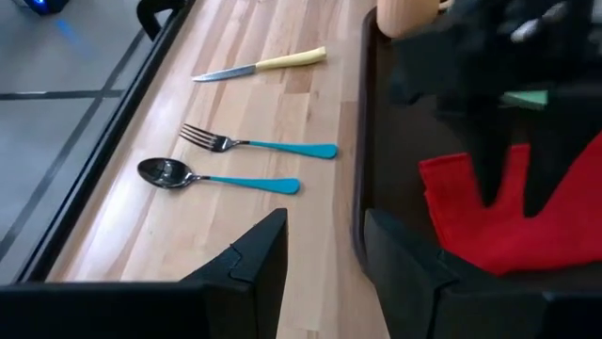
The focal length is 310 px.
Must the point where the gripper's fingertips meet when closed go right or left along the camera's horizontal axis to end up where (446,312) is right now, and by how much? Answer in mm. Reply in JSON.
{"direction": "right", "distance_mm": 17}

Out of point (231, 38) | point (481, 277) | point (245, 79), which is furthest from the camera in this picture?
point (231, 38)

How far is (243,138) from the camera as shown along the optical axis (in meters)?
0.398

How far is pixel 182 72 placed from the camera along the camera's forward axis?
0.501 m

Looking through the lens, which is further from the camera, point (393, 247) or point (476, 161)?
point (476, 161)

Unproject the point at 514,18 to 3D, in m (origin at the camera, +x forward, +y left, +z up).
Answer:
(0.131, -0.092, 0.067)

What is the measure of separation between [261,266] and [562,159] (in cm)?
19.2

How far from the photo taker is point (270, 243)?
0.253 ft

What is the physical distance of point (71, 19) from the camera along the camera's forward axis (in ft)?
8.567

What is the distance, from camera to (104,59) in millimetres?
2158

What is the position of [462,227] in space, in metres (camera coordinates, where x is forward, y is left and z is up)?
(0.278, -0.146, -0.050)

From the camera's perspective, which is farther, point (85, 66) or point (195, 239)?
point (85, 66)

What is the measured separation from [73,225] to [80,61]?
243.6cm

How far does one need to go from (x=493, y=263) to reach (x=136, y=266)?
0.349 m

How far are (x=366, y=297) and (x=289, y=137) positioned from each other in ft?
0.682

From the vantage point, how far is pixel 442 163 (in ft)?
1.016

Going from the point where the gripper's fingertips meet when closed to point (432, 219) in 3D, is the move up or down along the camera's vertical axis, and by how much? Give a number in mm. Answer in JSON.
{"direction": "down", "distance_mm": 26}

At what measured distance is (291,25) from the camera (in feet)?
1.704

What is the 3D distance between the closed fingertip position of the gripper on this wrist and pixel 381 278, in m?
0.027

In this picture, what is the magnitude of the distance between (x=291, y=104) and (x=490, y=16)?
307mm

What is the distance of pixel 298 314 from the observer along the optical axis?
272 mm

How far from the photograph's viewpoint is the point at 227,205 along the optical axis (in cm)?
34.7

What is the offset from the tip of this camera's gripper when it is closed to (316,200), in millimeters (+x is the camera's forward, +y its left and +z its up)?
(222, -4, -11)

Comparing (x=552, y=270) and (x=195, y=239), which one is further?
(x=195, y=239)

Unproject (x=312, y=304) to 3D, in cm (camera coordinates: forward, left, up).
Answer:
(27.5, -0.9, -11.9)

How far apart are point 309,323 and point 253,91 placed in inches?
12.46

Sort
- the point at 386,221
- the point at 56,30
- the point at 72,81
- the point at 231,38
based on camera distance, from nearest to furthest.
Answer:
the point at 386,221
the point at 231,38
the point at 72,81
the point at 56,30
